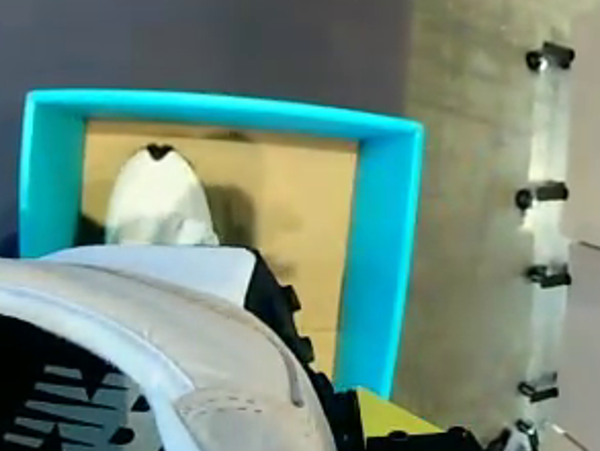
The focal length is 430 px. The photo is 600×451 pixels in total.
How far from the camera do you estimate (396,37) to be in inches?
17.53

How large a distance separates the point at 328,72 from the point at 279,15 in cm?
8.2

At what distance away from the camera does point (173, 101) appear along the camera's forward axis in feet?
0.92

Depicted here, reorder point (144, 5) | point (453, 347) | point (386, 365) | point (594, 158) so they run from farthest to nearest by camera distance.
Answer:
point (453, 347) > point (594, 158) > point (144, 5) > point (386, 365)

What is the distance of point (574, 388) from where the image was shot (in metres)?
1.34

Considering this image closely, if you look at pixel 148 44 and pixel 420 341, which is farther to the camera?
pixel 420 341

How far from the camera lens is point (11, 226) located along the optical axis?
0.40 meters

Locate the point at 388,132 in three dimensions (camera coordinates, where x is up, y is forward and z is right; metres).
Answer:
(0.077, 0.342, 0.072)

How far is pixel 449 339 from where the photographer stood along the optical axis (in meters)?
1.43

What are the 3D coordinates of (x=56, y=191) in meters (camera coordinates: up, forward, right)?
(0.030, 0.330, -0.211)

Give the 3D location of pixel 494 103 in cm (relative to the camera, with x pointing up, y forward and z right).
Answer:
(41.8, 132.0, 65.6)

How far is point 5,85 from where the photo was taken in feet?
1.21

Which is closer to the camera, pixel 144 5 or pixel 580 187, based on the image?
pixel 144 5

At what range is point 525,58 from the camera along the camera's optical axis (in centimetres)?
131.9

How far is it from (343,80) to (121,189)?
251 millimetres

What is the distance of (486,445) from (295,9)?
6.062ft

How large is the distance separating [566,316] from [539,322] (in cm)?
14.7

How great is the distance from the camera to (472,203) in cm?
136.0

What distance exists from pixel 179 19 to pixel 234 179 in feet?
0.59

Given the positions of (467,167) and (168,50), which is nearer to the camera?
(168,50)

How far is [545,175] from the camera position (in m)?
1.41

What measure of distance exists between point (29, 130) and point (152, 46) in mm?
183

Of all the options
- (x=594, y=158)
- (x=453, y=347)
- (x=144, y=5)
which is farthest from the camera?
(x=453, y=347)
